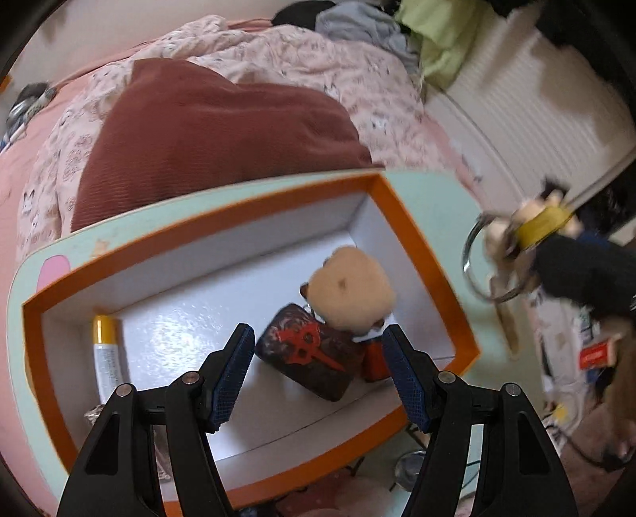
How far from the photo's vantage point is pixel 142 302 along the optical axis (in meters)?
0.143

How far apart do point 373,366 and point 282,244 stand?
10.6 centimetres

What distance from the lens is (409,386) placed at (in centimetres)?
7.5

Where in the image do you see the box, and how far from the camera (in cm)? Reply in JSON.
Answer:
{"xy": [421, 254], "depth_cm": 13.6}

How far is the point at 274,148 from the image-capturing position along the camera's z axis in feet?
0.625

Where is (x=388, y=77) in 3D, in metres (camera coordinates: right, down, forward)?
(0.229, -0.603, 0.583)

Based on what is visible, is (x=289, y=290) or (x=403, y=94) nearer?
(x=289, y=290)

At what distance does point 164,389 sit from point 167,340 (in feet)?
0.291

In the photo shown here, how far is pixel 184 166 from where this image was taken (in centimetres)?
16.8

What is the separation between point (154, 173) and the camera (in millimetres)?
162

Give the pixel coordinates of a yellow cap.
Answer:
(105,329)

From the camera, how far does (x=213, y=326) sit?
15.2 cm

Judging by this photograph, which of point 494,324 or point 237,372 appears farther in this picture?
point 494,324

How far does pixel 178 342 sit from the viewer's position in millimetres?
142

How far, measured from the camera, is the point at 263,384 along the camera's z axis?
143mm

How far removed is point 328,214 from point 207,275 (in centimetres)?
9.6

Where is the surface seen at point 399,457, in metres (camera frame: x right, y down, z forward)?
(0.065, 0.149, 0.140)

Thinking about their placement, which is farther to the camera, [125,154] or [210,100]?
[210,100]

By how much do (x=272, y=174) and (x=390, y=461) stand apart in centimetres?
25.4

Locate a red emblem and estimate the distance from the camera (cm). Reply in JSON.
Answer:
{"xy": [313, 353], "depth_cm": 13.4}
